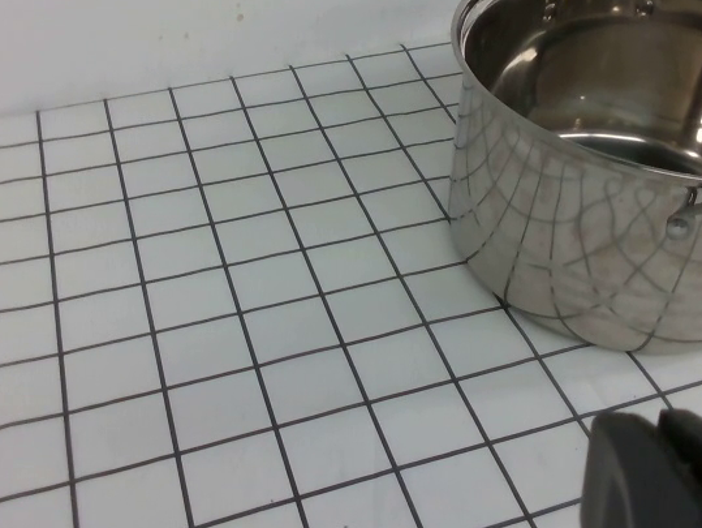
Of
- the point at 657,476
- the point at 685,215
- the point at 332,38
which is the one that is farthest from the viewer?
the point at 332,38

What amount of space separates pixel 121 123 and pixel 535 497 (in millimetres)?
399

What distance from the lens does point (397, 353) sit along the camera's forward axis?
17.13 inches

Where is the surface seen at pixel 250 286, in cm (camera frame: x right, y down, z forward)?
(-6.0, 1.3, 47.0)

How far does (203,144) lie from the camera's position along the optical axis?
0.573 meters

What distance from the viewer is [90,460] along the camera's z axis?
381 millimetres

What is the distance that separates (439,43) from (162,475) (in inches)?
18.21

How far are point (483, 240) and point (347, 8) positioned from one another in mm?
302

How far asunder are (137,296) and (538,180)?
23.7 centimetres

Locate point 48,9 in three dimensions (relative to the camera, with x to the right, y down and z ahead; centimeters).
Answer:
(-21.4, -18.0, 56.1)

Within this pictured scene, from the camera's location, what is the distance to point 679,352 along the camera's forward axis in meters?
0.437

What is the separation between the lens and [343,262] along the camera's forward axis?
487 mm

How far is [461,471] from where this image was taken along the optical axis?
0.383m

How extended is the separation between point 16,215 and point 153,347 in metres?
0.152

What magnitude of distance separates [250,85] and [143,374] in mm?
297

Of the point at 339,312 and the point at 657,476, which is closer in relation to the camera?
the point at 657,476

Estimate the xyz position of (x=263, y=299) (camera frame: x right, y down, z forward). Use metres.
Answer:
(-0.051, 0.021, 0.462)

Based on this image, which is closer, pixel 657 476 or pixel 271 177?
pixel 657 476

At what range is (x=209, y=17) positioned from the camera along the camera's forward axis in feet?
2.020

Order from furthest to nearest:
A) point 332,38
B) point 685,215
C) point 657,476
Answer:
point 332,38 → point 685,215 → point 657,476

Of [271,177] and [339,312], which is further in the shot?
[271,177]

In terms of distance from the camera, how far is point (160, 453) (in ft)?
1.265

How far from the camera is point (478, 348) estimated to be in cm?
44.0
